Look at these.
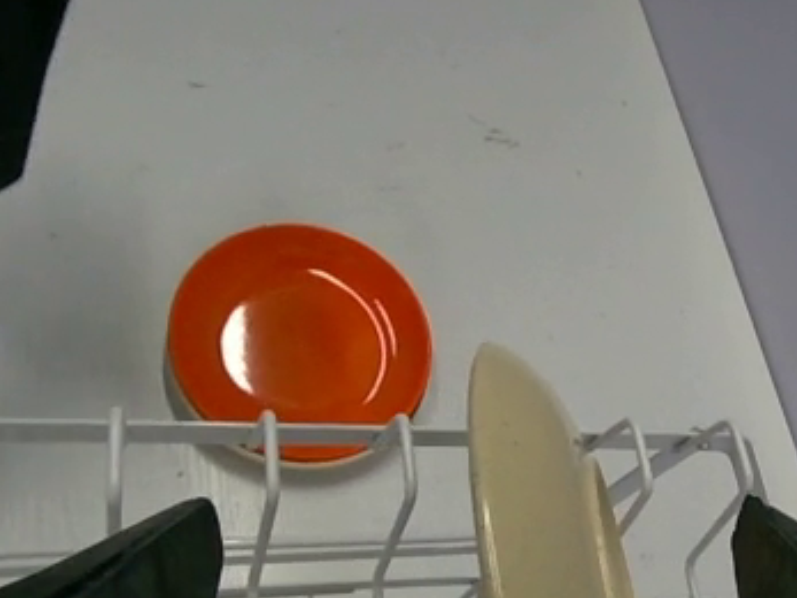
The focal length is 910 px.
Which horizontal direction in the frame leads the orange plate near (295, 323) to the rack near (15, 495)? left
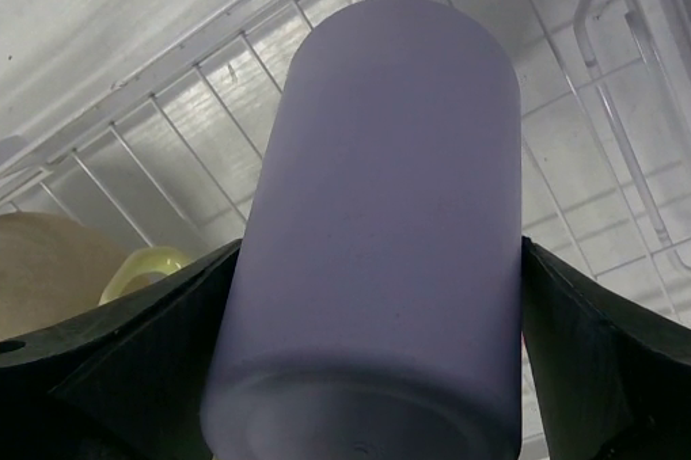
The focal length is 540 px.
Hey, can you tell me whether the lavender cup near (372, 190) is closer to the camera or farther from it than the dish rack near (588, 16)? closer
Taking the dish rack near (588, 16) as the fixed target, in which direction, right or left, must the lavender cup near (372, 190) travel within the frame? right
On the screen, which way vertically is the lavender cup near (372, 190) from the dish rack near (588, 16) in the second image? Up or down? down
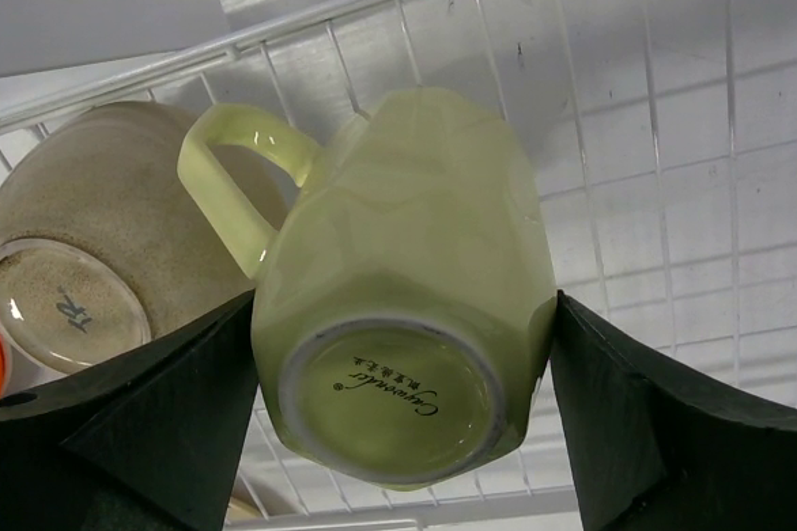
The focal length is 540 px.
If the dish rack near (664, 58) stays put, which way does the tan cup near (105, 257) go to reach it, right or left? right
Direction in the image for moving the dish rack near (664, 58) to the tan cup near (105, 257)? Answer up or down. down
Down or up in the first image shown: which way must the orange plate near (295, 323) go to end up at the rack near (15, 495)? down
